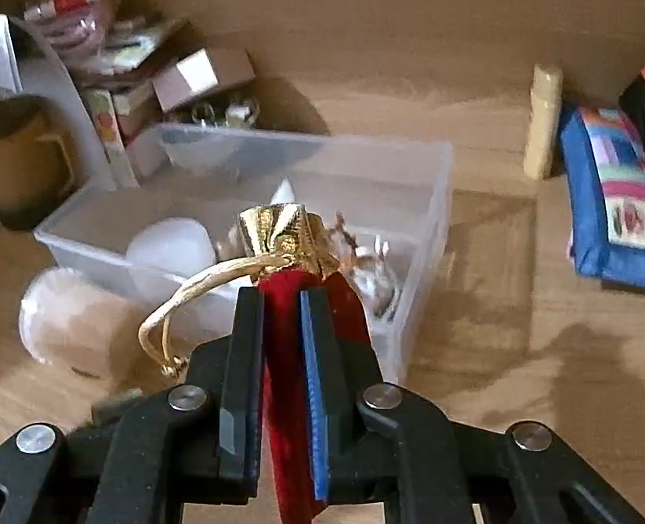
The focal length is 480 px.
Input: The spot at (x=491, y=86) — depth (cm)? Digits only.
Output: 40.9
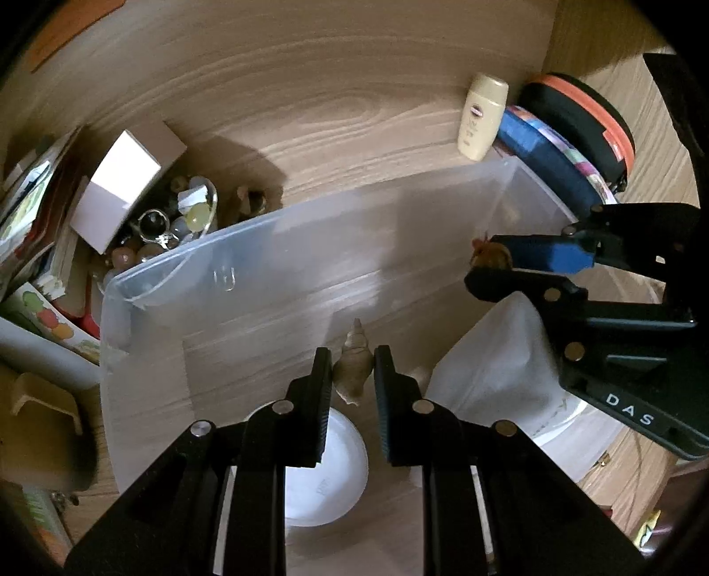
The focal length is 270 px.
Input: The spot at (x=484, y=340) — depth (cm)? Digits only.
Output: 9.8
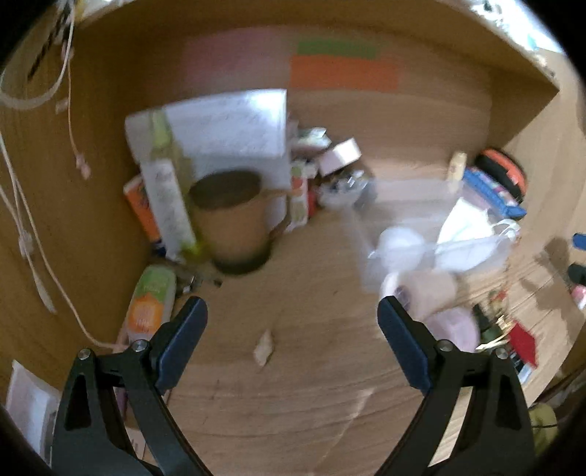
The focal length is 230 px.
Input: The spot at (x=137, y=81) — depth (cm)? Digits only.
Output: 24.7
